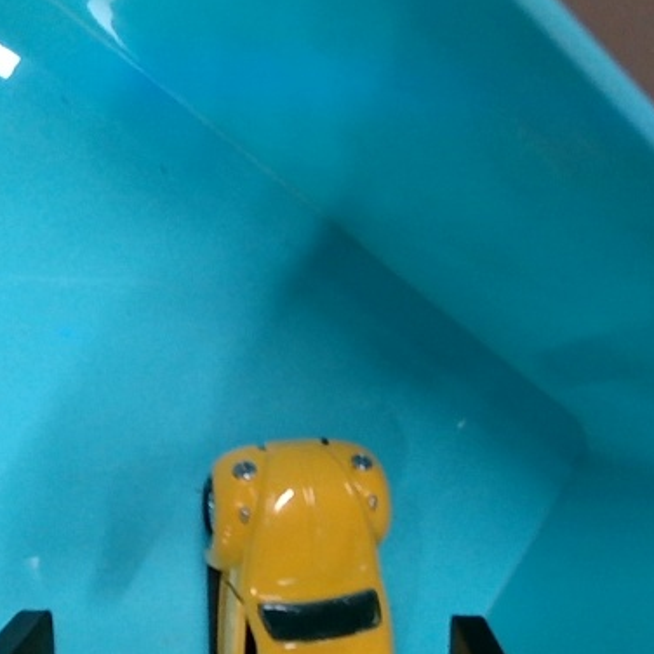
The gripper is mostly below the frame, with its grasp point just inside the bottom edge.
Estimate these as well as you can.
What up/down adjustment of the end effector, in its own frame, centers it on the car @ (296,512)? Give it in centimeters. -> up 2.8
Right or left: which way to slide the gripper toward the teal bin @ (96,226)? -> left
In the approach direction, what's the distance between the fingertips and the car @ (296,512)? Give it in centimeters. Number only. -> 0.6
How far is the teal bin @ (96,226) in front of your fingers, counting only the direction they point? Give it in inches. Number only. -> 0.5
